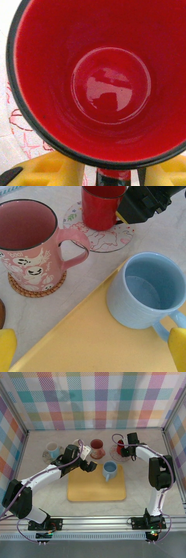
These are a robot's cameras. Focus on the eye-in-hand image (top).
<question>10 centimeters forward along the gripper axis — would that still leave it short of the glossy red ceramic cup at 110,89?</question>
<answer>no</answer>
